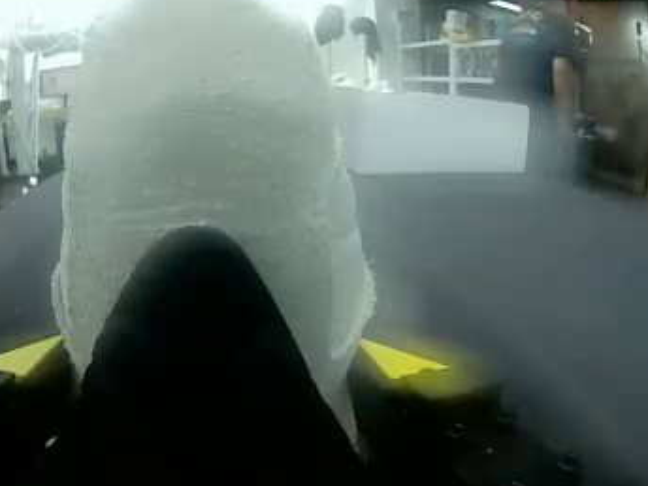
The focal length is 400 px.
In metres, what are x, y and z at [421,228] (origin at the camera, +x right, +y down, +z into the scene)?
(0.075, -0.009, 0.301)

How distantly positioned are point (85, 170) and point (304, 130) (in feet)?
0.155

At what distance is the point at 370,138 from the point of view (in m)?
0.457

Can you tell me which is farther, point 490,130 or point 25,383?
point 490,130

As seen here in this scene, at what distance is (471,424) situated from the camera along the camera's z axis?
2.84 inches

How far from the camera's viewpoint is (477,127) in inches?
19.64

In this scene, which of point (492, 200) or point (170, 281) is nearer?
point (170, 281)

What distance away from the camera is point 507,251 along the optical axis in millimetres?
265

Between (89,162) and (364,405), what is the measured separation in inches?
3.38

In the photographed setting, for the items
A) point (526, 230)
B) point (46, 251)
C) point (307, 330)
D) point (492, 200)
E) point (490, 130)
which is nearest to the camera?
point (307, 330)

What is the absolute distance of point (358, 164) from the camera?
46.7cm

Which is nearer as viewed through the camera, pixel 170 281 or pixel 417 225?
pixel 170 281

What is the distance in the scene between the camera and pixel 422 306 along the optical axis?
0.639ft

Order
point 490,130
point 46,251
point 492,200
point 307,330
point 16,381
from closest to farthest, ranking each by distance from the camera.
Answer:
1. point 16,381
2. point 307,330
3. point 46,251
4. point 492,200
5. point 490,130

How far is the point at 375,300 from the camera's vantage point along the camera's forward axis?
198 mm

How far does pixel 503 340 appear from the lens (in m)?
0.168

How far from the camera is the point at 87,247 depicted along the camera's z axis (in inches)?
2.85

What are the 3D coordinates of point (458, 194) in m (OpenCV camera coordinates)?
(0.143, -0.046, 0.399)

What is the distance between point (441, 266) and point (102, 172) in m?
0.208

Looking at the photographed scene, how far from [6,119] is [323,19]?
148.92 inches

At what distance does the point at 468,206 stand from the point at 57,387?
35.5 centimetres

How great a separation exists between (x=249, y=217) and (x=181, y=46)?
0.131ft

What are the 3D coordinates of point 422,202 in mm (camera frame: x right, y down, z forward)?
(95, -36, 367)
